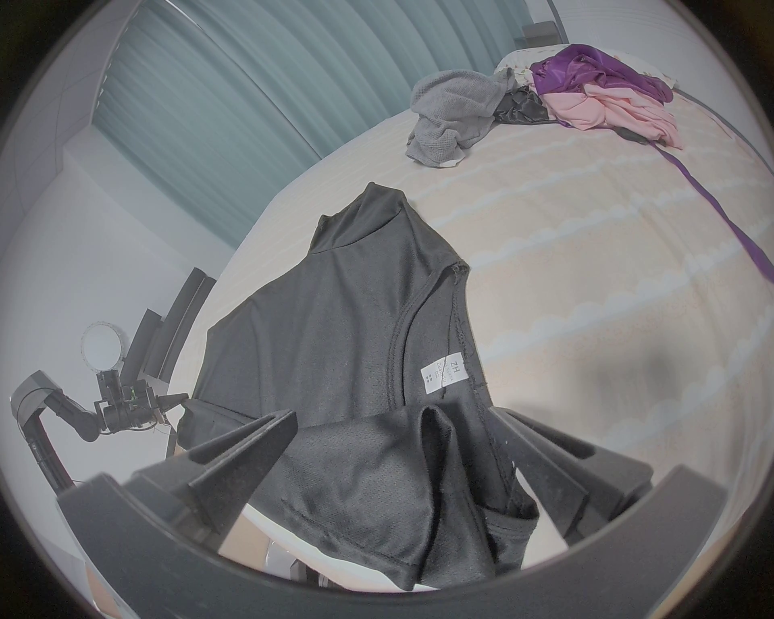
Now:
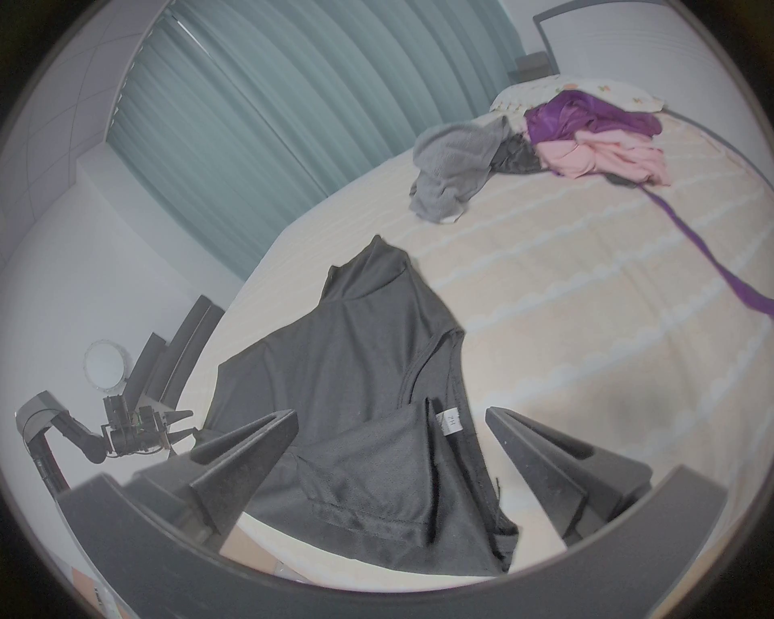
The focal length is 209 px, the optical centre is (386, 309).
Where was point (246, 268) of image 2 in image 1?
[239, 237]
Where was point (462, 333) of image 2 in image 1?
[466, 268]
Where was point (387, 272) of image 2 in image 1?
[381, 214]
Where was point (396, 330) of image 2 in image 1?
[390, 270]
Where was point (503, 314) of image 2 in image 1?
[513, 250]
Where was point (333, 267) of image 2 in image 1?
[323, 217]
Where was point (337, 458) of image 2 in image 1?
[321, 416]
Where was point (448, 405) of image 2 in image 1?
[450, 349]
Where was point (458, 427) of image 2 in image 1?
[464, 374]
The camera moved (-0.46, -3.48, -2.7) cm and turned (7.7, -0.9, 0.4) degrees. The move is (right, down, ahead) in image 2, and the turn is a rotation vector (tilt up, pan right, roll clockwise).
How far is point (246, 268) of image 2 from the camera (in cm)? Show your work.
Same point in image 1: (239, 237)
Lens distortion: too large to triangulate
Estimated depth ~ 215.3 cm
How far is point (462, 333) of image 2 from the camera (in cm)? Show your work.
Same point in image 1: (466, 268)
Lens distortion: small
Without the rotation = (466, 268) rotated by (-7.7, 0.9, -0.4) degrees = (468, 296)
Disparity in y = 296 - 333 = -37 px
Pixels from centre = 296 - 309 = -13 px
Depth = (focal length * move down - pixels from centre * move ahead) / disparity = (209 * (-3.48) - (-13) * (-2.7)) / (-37) = (-727.32 - 35.1) / (-37) = -762.42 / (-37) = 20.6 cm
